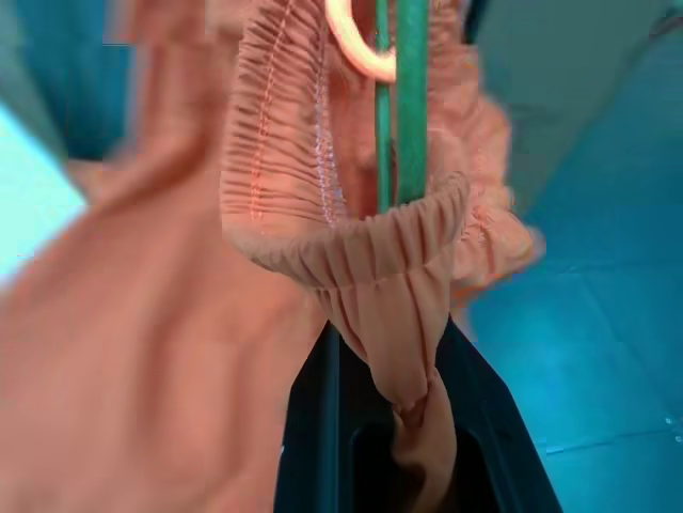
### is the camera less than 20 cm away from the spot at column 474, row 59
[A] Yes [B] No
[A]

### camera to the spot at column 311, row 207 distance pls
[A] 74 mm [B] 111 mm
[B]

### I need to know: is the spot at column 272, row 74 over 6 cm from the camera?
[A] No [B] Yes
[B]

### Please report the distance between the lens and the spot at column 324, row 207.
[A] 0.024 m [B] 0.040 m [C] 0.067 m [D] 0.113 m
[D]

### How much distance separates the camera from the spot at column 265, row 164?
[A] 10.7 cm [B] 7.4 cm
[A]

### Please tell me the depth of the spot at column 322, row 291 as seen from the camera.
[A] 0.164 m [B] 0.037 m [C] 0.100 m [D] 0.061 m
[D]

